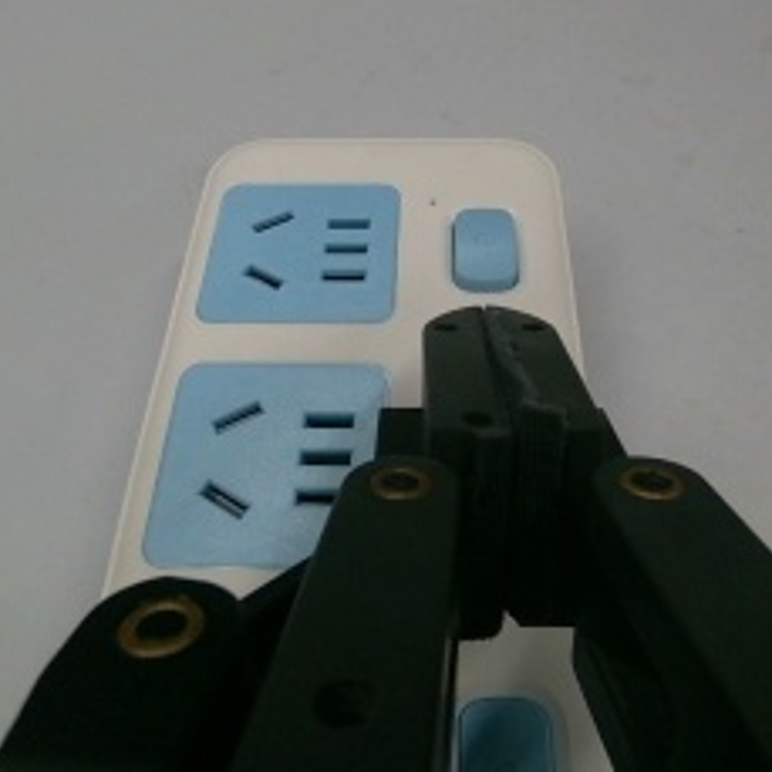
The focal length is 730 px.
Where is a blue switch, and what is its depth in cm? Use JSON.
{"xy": [483, 227], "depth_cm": 13.2}
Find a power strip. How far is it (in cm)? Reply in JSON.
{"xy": [359, 234], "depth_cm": 13.4}
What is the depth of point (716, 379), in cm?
14.8
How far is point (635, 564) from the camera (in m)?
0.064
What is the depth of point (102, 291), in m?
0.166
